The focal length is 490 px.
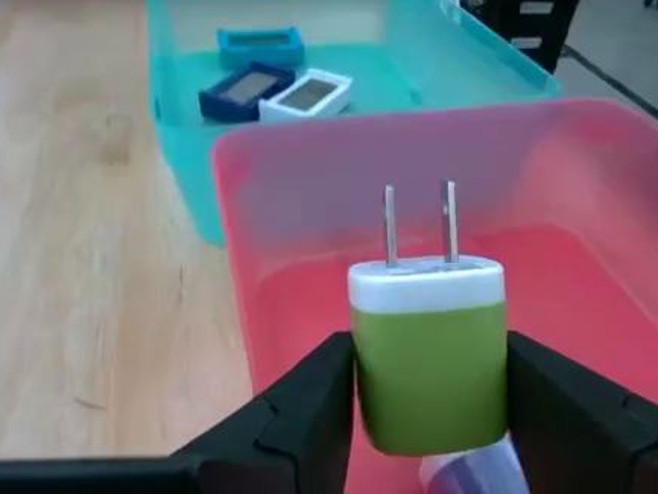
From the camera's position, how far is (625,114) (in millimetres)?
209

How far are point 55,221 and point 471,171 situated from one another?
20.2cm

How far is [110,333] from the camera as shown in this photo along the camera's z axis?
20.3cm

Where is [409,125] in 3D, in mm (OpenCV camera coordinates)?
(34, -50, 203)

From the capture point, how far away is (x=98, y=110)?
0.33 meters

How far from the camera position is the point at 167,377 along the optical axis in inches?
7.42

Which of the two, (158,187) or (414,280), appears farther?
(158,187)

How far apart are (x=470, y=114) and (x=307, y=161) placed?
0.238ft

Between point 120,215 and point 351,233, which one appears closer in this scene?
point 351,233

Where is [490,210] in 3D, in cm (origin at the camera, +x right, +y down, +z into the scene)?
(8.2, -1.9, 24.5)

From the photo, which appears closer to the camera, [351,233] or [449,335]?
[449,335]

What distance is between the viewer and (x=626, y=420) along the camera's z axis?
0.06m

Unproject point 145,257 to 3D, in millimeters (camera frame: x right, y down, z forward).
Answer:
(-83, 5, 235)

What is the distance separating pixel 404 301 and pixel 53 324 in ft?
0.56

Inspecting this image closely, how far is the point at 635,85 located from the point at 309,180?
2.62 m

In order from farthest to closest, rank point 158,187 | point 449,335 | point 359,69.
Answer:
point 359,69
point 158,187
point 449,335

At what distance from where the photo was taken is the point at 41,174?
0.28 meters

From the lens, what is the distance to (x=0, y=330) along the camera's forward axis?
0.671 ft

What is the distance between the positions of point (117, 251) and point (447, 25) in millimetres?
245

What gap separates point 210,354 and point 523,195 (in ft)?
0.55

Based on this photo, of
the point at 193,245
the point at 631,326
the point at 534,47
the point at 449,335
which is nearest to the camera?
the point at 449,335

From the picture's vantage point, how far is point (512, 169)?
0.764 feet

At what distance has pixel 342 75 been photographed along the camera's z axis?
384 mm
